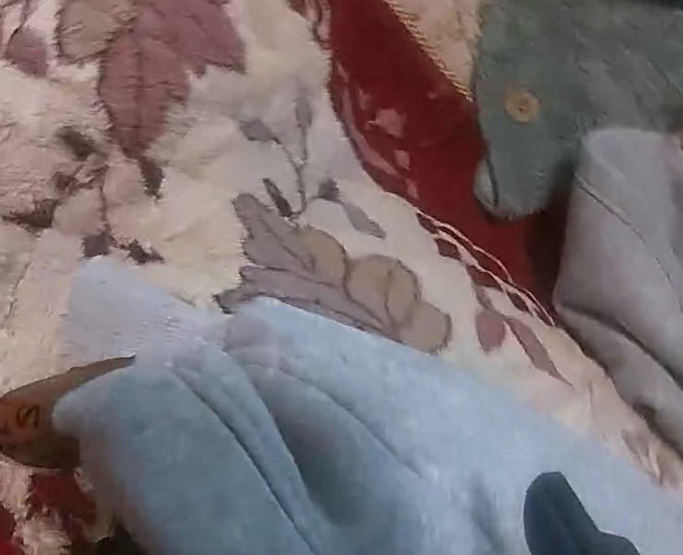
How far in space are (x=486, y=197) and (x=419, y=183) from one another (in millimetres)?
55

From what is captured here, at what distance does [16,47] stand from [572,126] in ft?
1.28

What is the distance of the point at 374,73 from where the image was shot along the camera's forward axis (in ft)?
1.37

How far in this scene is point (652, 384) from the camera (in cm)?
34.2

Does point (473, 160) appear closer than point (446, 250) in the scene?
No

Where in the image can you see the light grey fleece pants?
(368, 541)

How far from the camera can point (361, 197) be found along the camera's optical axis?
0.37 metres

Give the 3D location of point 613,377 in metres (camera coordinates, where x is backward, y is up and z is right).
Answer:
(-0.364, -0.069, 0.194)

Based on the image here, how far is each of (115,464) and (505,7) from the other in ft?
1.51

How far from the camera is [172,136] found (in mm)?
258

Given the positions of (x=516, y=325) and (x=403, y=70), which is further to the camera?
(x=403, y=70)

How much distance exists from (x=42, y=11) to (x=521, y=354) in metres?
0.31

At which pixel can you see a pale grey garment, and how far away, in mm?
[661,303], 344 mm

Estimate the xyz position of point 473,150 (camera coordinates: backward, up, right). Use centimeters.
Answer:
(-43.2, 10.2, 10.4)

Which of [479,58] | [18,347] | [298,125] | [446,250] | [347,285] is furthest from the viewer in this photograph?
[479,58]

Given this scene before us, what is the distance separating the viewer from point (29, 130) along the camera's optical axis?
187 mm

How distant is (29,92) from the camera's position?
0.19 m

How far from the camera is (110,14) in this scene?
222 millimetres

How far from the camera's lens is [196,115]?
0.27 m
